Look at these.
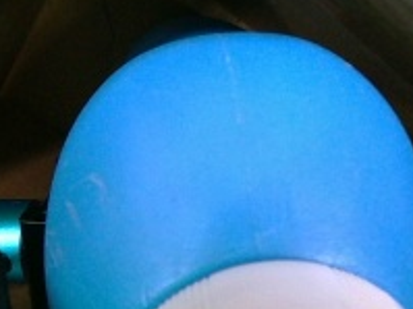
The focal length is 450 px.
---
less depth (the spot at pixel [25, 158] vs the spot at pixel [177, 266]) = the spot at pixel [177, 266]
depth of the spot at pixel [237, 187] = 6.6cm
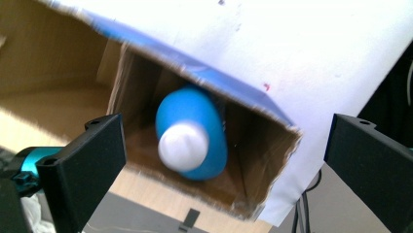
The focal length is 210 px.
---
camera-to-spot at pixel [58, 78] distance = 24.8cm
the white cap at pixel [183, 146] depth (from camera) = 13.2cm
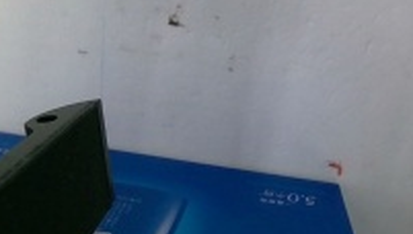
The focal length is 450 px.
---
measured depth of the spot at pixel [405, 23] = 24.7cm
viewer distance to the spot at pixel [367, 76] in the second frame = 30.1cm
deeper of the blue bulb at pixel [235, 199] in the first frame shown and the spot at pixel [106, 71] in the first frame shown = the spot at pixel [106, 71] in the first frame shown
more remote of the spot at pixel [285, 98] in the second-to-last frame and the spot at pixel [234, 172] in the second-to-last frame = the spot at pixel [285, 98] in the second-to-last frame
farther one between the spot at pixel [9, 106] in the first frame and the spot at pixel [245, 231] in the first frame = the spot at pixel [9, 106] in the first frame
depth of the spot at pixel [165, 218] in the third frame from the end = 6.6cm
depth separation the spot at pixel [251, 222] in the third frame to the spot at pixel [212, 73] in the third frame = 4.0cm
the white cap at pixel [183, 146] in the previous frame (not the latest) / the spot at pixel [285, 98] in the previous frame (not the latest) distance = 23.4cm
